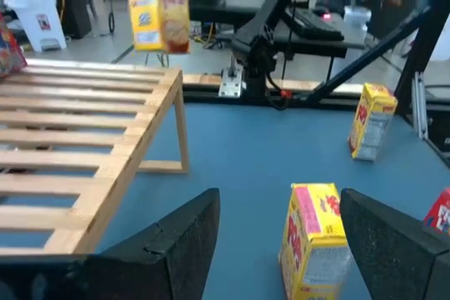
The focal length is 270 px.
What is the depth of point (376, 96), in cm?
44.0
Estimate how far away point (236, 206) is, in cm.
39.3
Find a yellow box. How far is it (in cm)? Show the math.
Location: (158, 16)
Edges: (132, 26), (189, 26)
Apparent size = 189 - 132 = 57 px
Real size: about 7.0 cm
Depth = focal length * real size / apparent size = 270 * 7.0 / 57 = 33.2 cm
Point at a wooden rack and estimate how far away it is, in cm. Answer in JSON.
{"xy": [64, 96], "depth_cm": 27.1}
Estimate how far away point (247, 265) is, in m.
0.320
